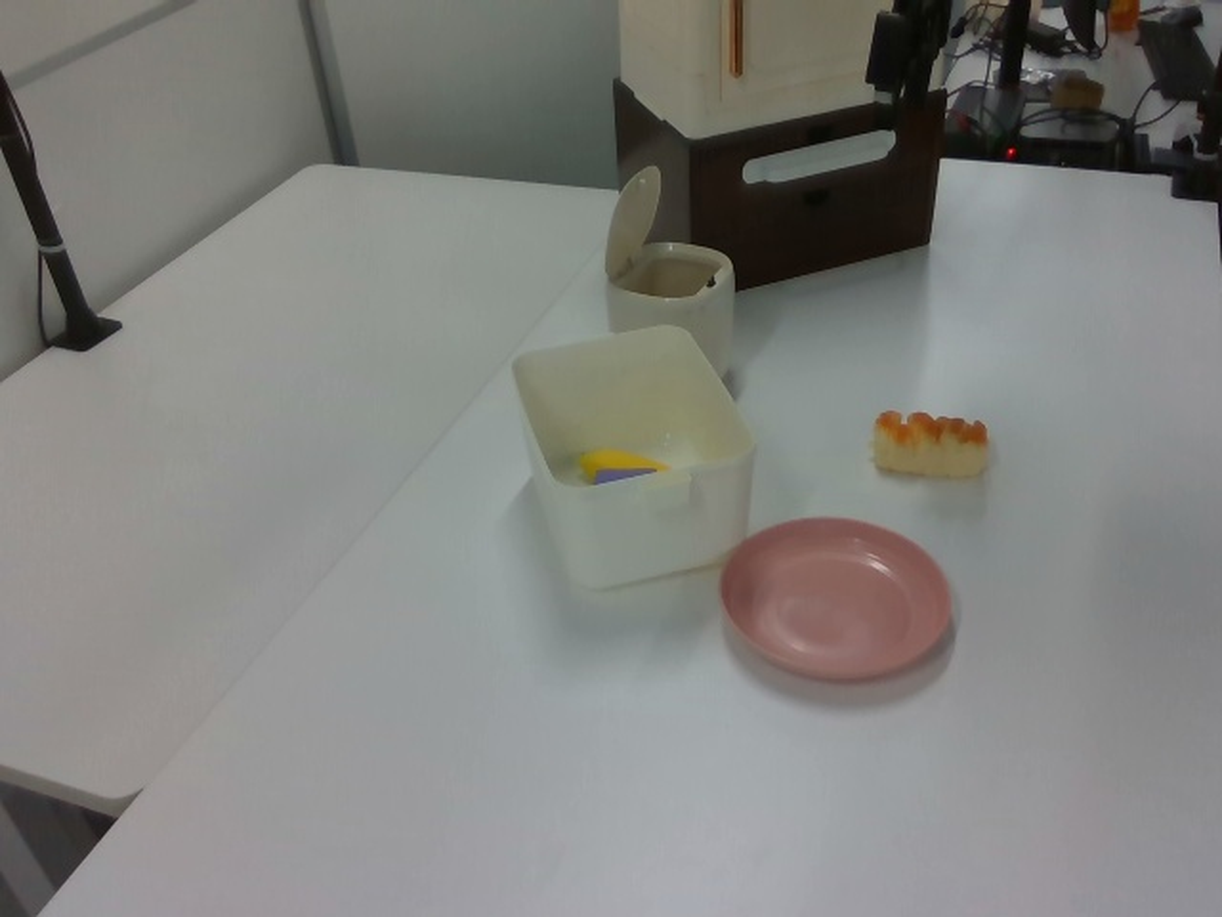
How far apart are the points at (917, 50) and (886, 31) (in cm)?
4.7
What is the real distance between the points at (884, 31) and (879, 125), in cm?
8.7
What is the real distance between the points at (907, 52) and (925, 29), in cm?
2.4
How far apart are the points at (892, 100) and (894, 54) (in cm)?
5.1
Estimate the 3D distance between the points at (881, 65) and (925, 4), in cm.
6.3
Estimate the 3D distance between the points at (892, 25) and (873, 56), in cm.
2.9
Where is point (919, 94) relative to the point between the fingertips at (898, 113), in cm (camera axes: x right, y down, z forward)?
2.6, -2.6, 2.5
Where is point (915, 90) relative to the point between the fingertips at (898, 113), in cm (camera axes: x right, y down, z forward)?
2.3, -2.9, 2.5
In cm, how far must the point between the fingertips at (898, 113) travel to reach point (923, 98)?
4.5
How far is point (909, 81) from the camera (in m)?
1.12
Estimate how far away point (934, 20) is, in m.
1.04
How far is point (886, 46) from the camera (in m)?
1.00
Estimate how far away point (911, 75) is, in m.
1.11
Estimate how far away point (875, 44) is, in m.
1.00
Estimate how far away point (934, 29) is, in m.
1.05
